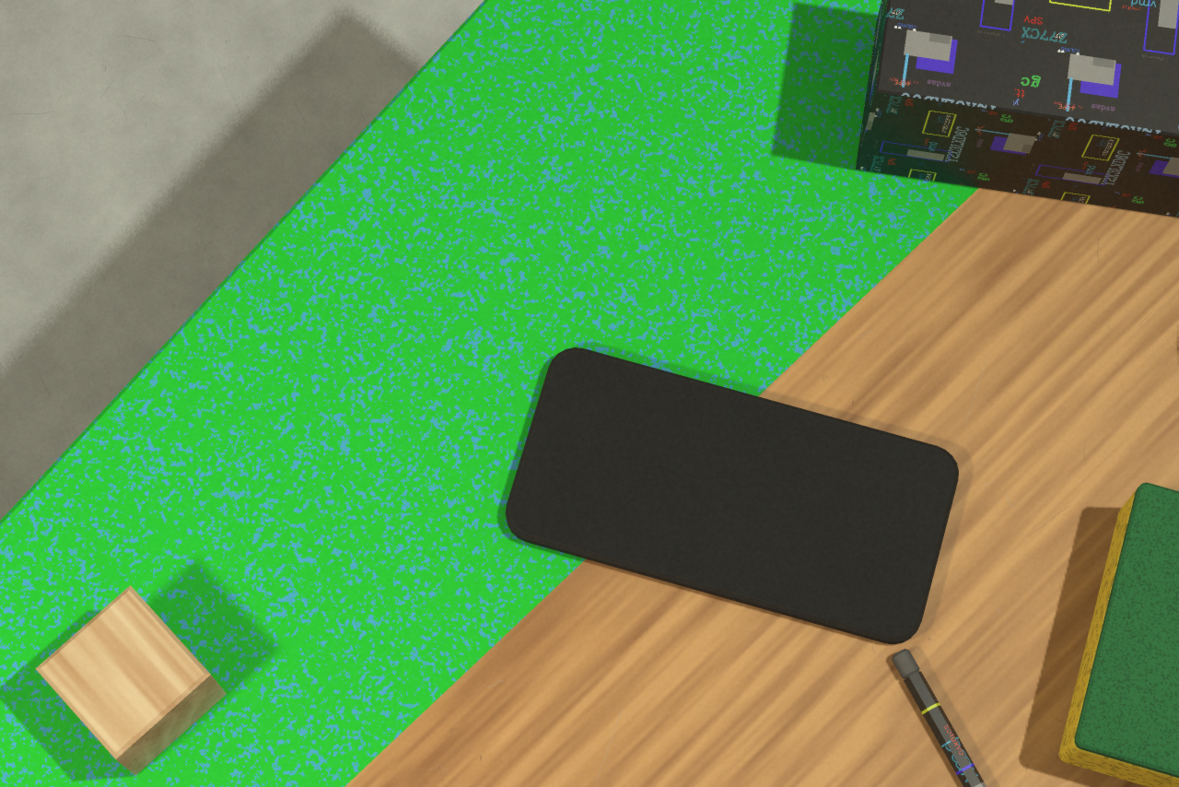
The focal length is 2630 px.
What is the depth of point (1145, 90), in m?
0.91
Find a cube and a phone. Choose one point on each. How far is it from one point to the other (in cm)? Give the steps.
Cube: pixel (131, 681), depth ≈ 89.1 cm
Phone: pixel (733, 495), depth ≈ 94.2 cm
Gap in the image plane ≈ 21.5 cm
Depth gap = 94.2 − 89.1 = 5.1 cm
Straight-line distance = √(gap in the image plane² + depth gap²) = √(21.5² + 5.1²) = 22.1 cm
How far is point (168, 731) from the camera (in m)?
0.91
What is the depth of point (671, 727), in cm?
92.7
